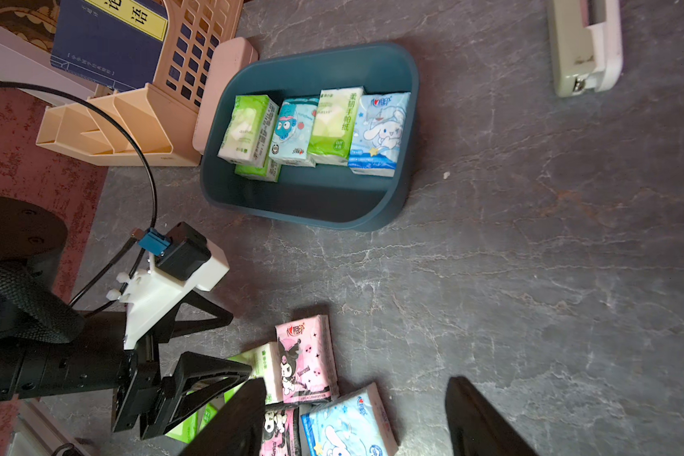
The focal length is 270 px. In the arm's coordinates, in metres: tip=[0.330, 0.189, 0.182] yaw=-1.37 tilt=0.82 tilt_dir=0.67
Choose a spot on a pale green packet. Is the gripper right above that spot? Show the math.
Pale green packet: at (328, 146)
Spot straight below the gripper: (435, 346)
Gap right in the picture ≈ -0.091 m
Gap up in the picture ≈ 0.185 m
Picture right, in the arm's axes = (cos(yaw), sin(yaw)) = (cos(-1.37), sin(-1.37)) = (0.199, -0.980)
Picture up, in the arm's axes = (-sin(yaw), cos(yaw)) = (0.980, 0.199)
Move = gap right * picture right + gap up * picture up = -0.091 * (0.199, -0.980) + 0.185 * (0.980, 0.199) = (0.163, 0.126) m
Goal = tip + move = (0.330, 0.189) + (0.163, 0.126) = (0.493, 0.315) m
Length of the move = sqrt(0.163^2 + 0.126^2) = 0.206 m
Lined up (within 0.02 m)? 0.206 >= 0.02, so no
